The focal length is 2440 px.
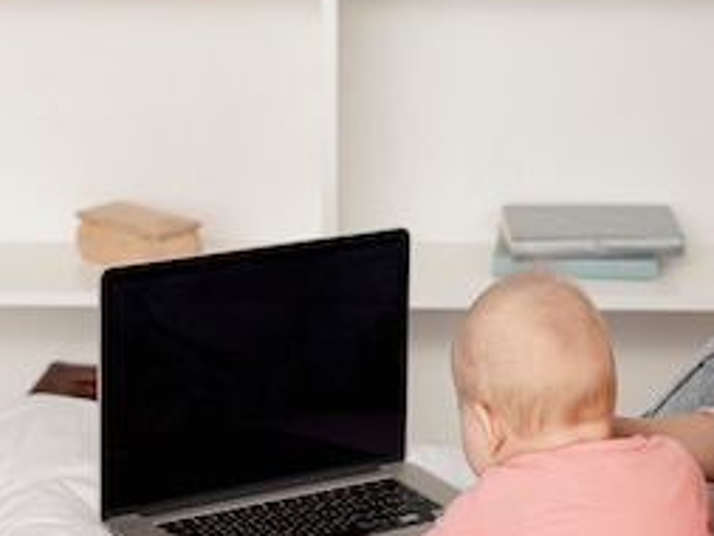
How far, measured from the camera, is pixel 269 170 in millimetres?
3283

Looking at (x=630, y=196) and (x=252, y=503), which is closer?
(x=252, y=503)

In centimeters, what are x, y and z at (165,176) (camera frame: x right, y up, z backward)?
(-26, 12, -329)

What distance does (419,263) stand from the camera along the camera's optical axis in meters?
3.21

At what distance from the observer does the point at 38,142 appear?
328 cm

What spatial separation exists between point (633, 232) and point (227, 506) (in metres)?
1.06

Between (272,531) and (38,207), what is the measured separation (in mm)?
1220

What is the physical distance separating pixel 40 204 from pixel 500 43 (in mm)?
658

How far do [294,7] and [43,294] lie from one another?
20.2 inches

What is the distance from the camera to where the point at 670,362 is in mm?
3361

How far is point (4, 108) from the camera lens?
3275 millimetres

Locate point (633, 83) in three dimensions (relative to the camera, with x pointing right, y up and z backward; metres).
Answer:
(0.37, 0.25, -3.25)

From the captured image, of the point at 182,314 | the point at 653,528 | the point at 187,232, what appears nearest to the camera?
the point at 653,528

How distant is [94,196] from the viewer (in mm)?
3302

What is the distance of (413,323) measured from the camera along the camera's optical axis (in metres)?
3.36

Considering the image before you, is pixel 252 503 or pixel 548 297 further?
pixel 252 503

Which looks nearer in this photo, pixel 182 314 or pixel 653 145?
pixel 182 314

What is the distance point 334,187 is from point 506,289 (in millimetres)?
1229

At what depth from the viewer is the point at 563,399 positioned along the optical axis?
1778 millimetres

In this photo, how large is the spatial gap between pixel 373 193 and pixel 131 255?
35cm

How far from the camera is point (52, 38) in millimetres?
3251

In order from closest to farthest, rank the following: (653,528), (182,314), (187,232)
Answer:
(653,528)
(182,314)
(187,232)

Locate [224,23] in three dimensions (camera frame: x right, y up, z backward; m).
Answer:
(-0.18, 0.32, -3.24)
